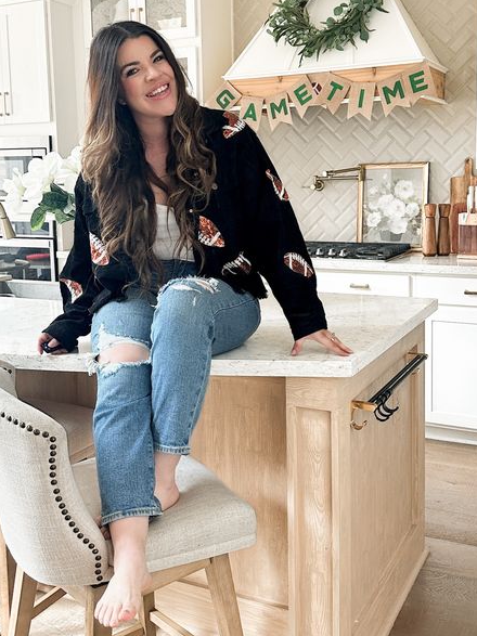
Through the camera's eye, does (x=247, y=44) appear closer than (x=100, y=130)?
No

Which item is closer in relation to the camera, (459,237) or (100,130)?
(100,130)

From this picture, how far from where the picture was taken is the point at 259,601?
2.09 metres

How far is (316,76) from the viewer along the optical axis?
3752mm

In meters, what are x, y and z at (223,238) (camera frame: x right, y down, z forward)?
(-0.03, -0.19, 1.79)

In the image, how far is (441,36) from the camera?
3909 millimetres

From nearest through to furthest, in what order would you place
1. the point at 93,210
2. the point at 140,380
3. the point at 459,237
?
the point at 140,380 → the point at 93,210 → the point at 459,237

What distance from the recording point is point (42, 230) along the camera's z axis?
15.0 ft

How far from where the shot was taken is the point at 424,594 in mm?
2412

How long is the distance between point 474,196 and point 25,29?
2755mm

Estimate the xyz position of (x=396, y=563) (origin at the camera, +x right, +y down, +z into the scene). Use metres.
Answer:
(0.46, 0.71, 2.30)

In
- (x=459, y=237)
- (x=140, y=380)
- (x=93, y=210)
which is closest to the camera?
(x=140, y=380)

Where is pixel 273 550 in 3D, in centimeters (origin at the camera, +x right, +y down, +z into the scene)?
(9, 60, 204)

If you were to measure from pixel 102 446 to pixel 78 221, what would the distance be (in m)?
0.65

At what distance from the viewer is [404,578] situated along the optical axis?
241 centimetres

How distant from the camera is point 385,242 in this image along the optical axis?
4185 millimetres

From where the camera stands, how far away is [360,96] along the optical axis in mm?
3774

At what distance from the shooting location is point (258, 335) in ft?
6.33

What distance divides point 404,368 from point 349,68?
2035mm

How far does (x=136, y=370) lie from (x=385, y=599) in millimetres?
1107

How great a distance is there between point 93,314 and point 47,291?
1.78 meters

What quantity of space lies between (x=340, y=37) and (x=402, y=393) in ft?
6.84

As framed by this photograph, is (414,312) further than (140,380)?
Yes
